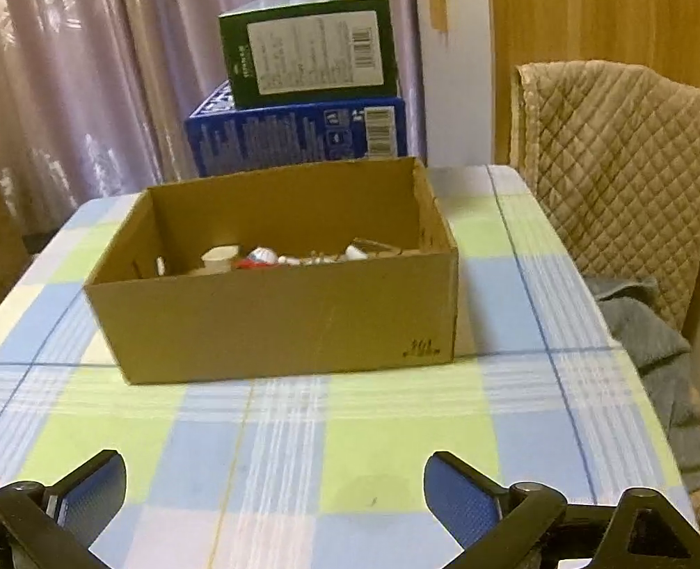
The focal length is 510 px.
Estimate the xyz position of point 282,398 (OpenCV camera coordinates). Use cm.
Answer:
(-6.3, 10.7, 47.7)

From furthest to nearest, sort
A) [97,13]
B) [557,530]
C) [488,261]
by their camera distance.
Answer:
[97,13]
[488,261]
[557,530]

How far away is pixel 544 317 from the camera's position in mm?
546

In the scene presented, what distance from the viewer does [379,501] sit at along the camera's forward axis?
14.90 inches

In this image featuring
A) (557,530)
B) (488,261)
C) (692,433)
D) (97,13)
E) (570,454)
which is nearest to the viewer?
(557,530)

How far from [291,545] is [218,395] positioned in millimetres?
182

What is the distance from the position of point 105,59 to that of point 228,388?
57.84 inches

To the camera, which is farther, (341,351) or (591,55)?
(591,55)

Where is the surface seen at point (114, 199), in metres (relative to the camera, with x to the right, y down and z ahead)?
(-0.434, -0.167, 0.895)

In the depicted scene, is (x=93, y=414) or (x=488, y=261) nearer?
(x=93, y=414)

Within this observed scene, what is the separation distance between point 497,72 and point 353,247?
16.62 inches

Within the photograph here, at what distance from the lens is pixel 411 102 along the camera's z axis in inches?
61.03

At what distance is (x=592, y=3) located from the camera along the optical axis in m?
0.696

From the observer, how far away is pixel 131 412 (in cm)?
47.0

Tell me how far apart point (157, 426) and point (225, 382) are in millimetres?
81

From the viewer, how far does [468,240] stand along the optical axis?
0.679 m

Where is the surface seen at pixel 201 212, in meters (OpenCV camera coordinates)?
(-0.180, -0.091, 0.619)

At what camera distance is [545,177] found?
80.5 centimetres

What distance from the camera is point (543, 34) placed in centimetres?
73.3

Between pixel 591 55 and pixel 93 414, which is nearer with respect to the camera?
pixel 93 414

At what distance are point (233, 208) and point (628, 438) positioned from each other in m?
0.500

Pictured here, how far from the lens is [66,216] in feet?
5.948

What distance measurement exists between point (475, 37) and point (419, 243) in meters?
0.457
